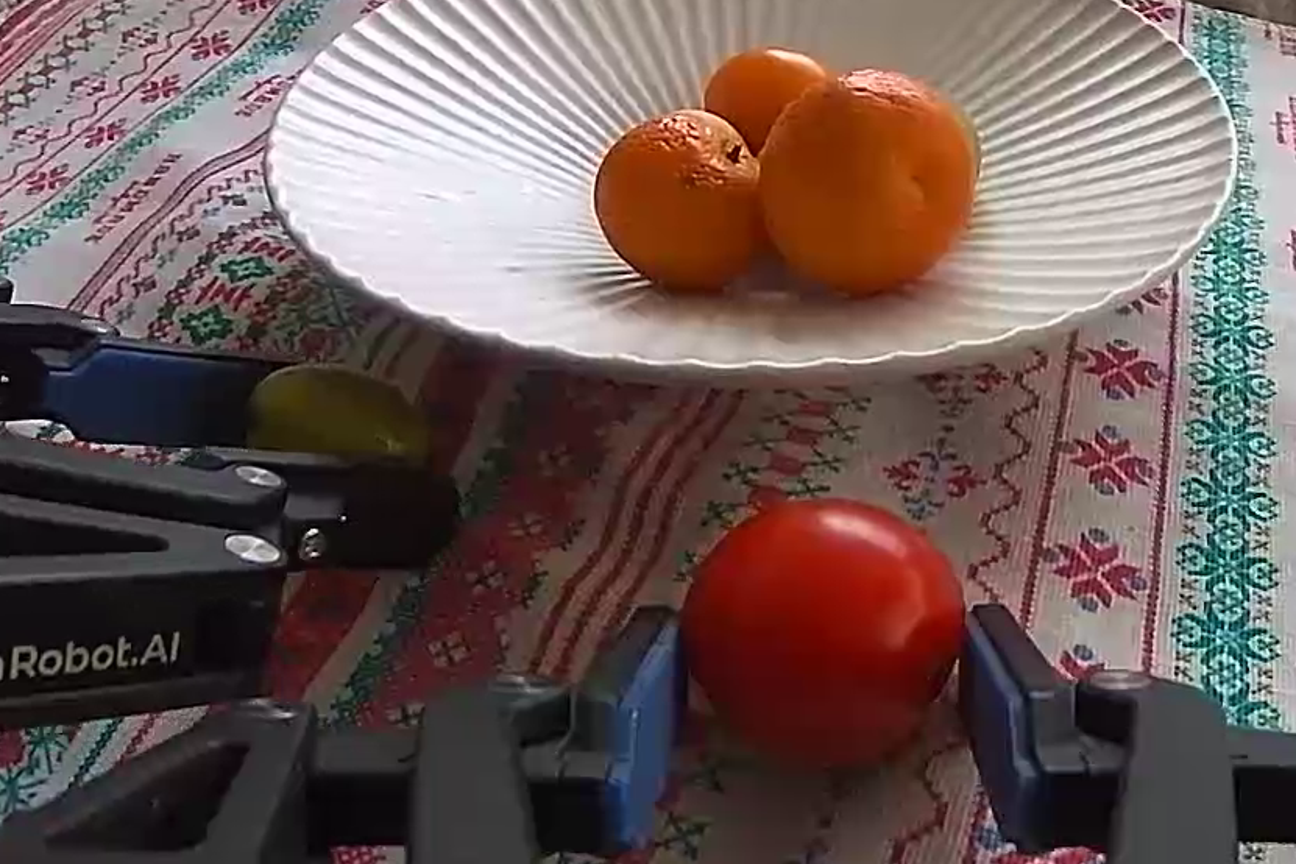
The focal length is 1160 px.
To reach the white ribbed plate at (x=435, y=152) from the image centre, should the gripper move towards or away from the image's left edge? towards
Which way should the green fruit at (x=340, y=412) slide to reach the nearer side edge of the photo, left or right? left
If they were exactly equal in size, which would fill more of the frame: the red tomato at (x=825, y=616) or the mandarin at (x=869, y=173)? the red tomato
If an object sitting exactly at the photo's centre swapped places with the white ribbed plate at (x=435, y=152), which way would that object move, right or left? left
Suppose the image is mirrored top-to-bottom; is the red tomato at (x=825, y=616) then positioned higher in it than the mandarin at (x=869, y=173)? yes
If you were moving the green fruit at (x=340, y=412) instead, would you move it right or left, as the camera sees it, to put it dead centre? right
